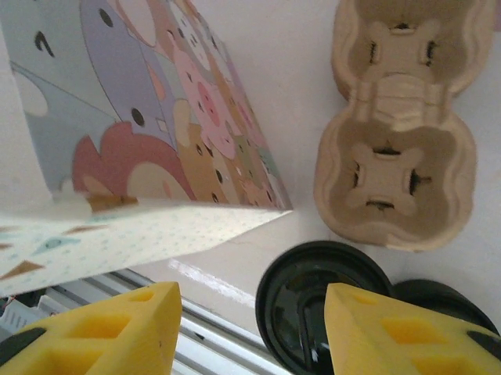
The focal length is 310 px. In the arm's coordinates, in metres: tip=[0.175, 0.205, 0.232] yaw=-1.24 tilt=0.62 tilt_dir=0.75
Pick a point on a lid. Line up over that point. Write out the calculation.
Lid: pixel (435, 296)
Spot straight below the gripper: (298, 256)
Error right in the image ≈ 0.096 m
Error up in the image ≈ -0.036 m
Image right, in the arm's axes = (cos(yaw), sin(yaw)) = (cos(-1.24), sin(-1.24)) = (0.325, -0.946)
Image up, in the arm's axes = (-sin(yaw), cos(yaw)) = (0.946, 0.325)
Move = error right * image right + error up * image up = 0.096 * (0.325, -0.946) + (-0.036) * (0.946, 0.325) = (-0.003, -0.103) m
New position = tip + move = (0.175, 0.205) + (-0.003, -0.103) = (0.172, 0.102) m
Length of the move = sqrt((-0.003)^2 + (-0.103)^2) = 0.103 m
Lined up to begin with (within 0.02 m)? 0.103 >= 0.02, so no
